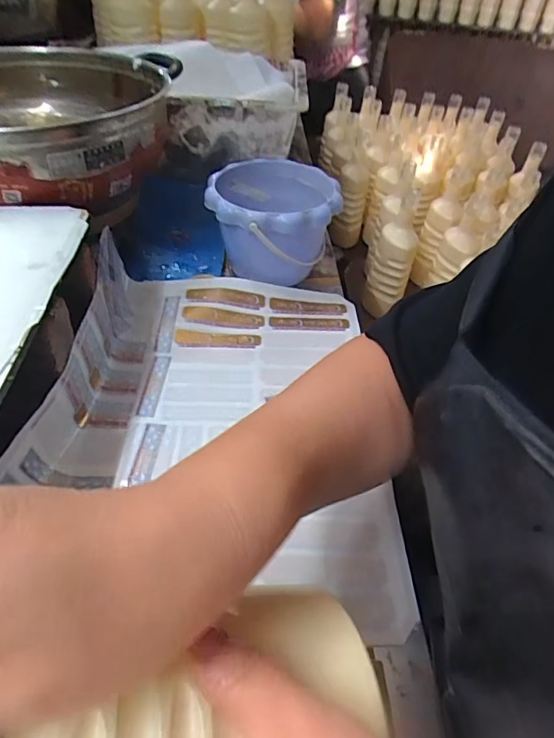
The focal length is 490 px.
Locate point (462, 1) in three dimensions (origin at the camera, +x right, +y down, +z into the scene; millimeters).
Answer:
(833, -1651, 2207)

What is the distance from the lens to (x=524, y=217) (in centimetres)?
25.0

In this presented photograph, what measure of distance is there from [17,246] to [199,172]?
0.448 m

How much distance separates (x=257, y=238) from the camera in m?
0.555

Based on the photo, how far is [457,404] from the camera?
0.237m

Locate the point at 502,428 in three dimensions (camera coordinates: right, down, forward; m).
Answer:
(0.100, 0.027, 0.219)

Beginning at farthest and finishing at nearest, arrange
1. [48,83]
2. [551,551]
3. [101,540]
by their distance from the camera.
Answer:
[48,83], [551,551], [101,540]

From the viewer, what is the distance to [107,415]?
0.453 meters

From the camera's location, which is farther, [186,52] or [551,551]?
[186,52]

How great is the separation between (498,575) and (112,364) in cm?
39.4

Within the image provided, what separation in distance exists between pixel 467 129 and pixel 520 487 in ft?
4.615

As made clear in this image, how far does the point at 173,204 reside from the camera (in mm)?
741

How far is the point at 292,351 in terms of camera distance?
1.754 feet

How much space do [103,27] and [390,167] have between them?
2.524 ft

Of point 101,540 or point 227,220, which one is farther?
point 227,220

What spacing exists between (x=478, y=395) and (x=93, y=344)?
349 mm

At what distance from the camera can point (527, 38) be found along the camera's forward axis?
2160 mm

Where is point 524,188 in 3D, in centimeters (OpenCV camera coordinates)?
(49.7, -36.3, 98.6)

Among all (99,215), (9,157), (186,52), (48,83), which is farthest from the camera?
(186,52)

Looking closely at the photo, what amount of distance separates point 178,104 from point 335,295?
361mm

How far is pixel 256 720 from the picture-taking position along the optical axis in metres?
0.163

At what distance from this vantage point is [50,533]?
143 millimetres
